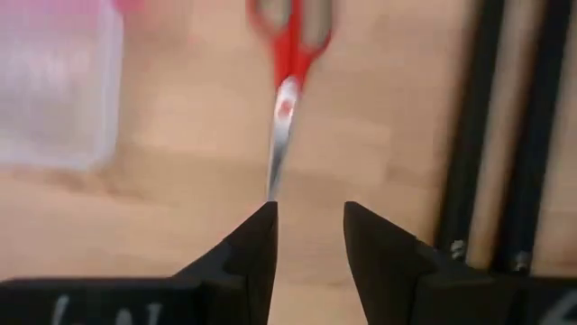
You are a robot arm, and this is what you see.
1. Quick one: depth of the red-handled scissors at 290,54?
223 millimetres
2. Depth to pixel 543,213, please.
228 millimetres
3. Let me know the depth of pixel 87,112.
226 millimetres
